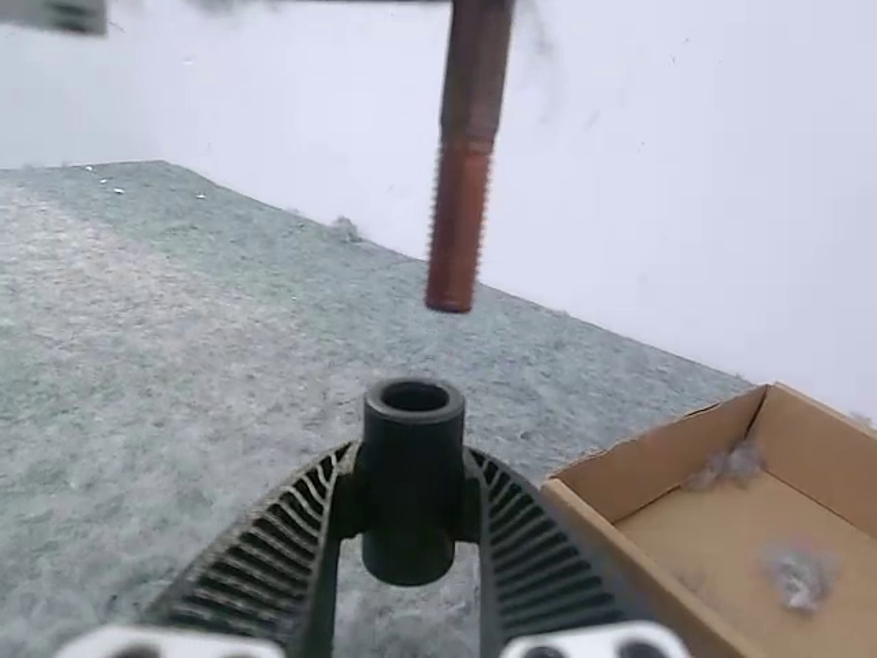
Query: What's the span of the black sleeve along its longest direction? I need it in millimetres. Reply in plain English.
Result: My estimate is 40 mm.
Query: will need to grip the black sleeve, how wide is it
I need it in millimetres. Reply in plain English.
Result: Somewhere near 19 mm.
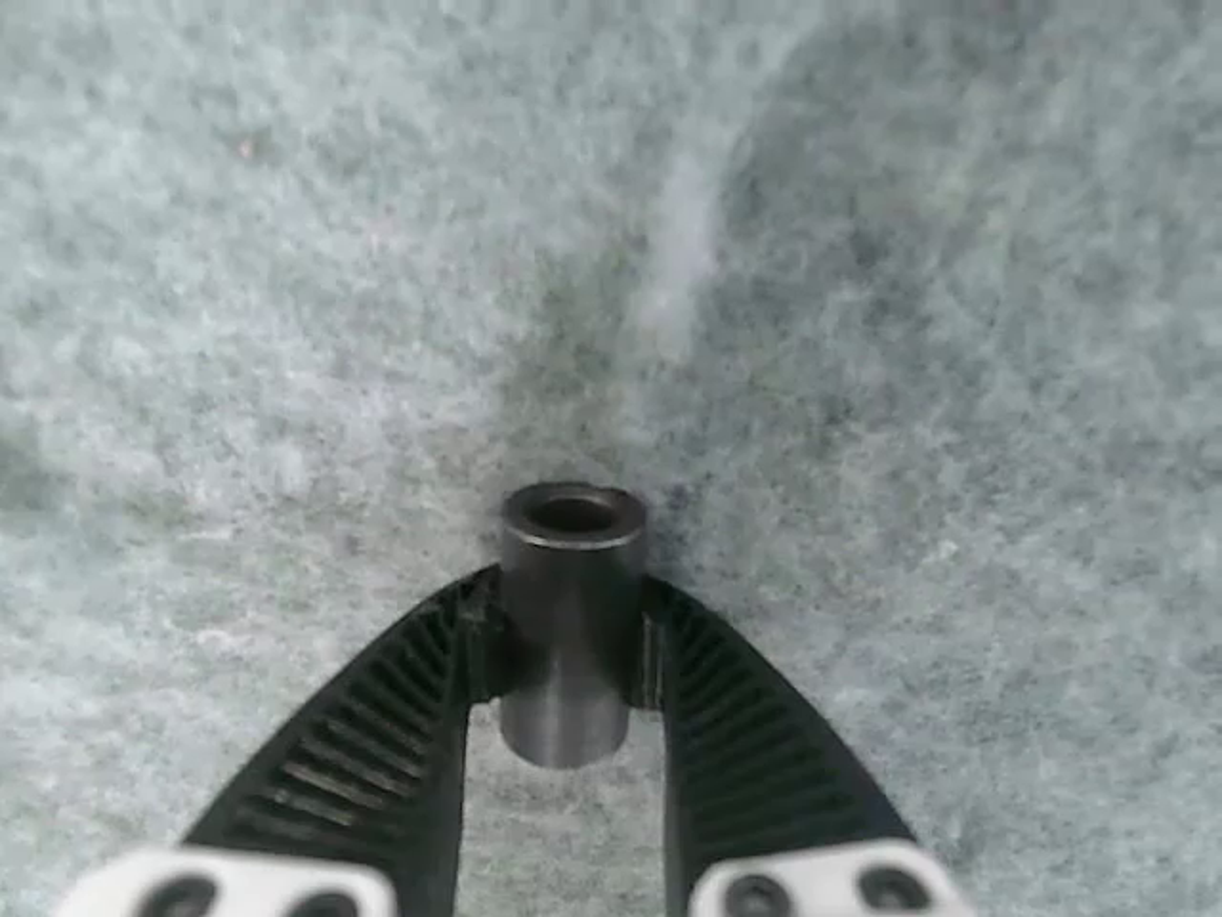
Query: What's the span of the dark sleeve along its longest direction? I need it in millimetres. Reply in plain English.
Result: My estimate is 39 mm.
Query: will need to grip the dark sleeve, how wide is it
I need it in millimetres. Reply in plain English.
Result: Somewhere near 18 mm.
